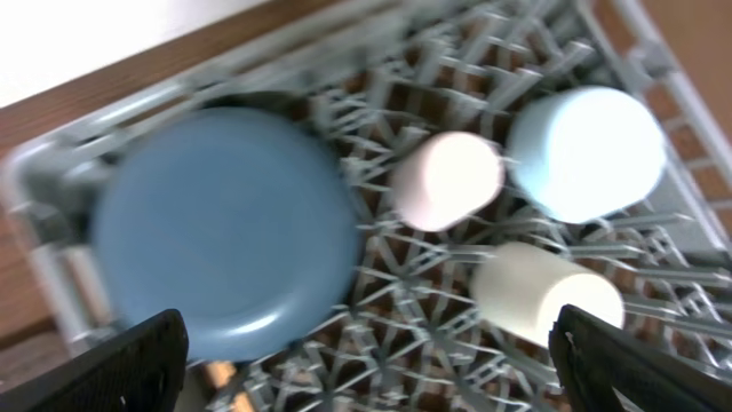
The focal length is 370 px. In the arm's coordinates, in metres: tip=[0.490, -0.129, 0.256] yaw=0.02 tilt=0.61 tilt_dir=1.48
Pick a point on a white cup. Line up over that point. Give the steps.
White cup: at (527, 282)
Where the gripper would land: (343, 294)
Offset right in the image ≈ 0.128 m
Offset up in the image ≈ 0.011 m
Image right, in the arm's axes = (cos(yaw), sin(yaw)) = (cos(0.02), sin(0.02)) = (1.000, 0.020)
Image up, in the arm's axes = (-sin(yaw), cos(yaw)) = (-0.020, 1.000)
Move = offset right × image right + offset up × image up = 0.128 × (1.000, 0.020) + 0.011 × (-0.020, 1.000) = (0.128, 0.014) m
Target = tip + move = (0.490, -0.129) + (0.128, 0.014) = (0.618, -0.115) m
Length of the move = √(0.128² + 0.014²) = 0.129 m
Lined up before the move (within 0.02 m)? 0.129 ≥ 0.02, so no
